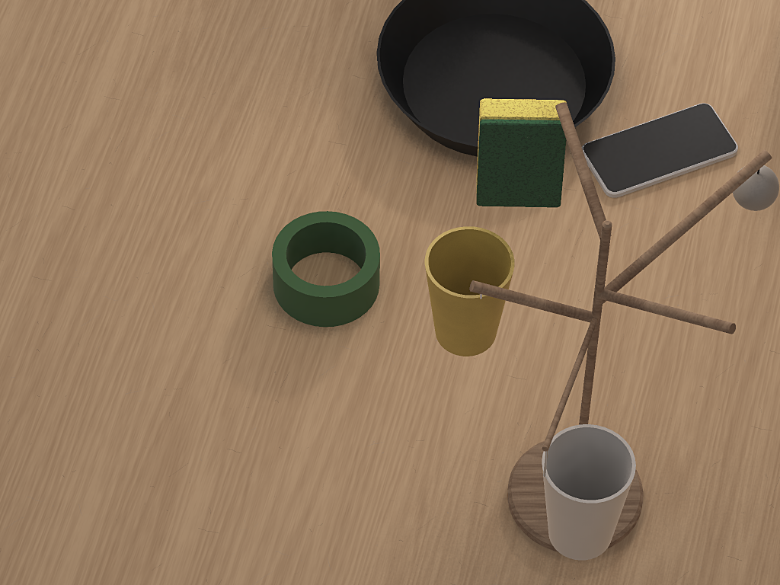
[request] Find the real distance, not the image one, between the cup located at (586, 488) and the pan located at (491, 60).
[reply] About 66 cm.
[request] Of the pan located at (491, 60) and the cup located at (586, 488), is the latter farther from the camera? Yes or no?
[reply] No.
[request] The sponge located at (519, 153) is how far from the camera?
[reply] About 242 cm.
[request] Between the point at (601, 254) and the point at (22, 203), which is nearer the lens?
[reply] The point at (601, 254).
